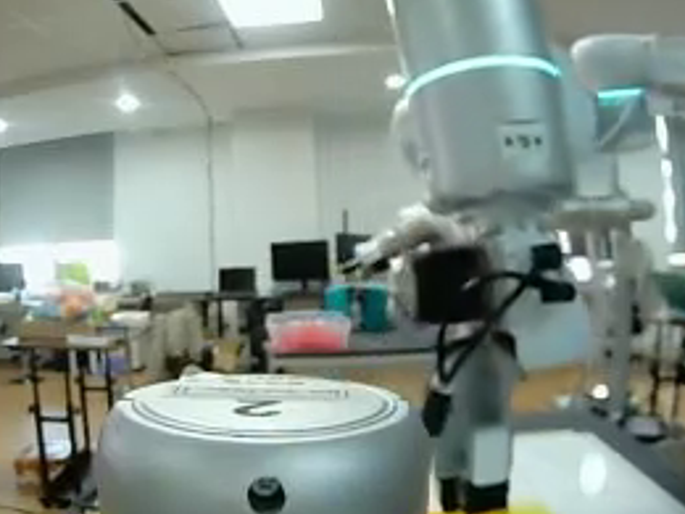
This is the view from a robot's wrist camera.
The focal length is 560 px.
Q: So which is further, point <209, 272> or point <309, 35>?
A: Point <209, 272>
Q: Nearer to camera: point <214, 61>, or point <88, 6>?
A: Point <88, 6>
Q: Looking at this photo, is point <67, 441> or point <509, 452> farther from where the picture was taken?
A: Point <67, 441>
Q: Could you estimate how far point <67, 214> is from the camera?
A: 486 cm
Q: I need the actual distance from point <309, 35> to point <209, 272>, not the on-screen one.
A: 223 cm
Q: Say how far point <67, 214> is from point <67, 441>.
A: 303 cm
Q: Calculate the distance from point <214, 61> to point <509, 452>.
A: 409 cm
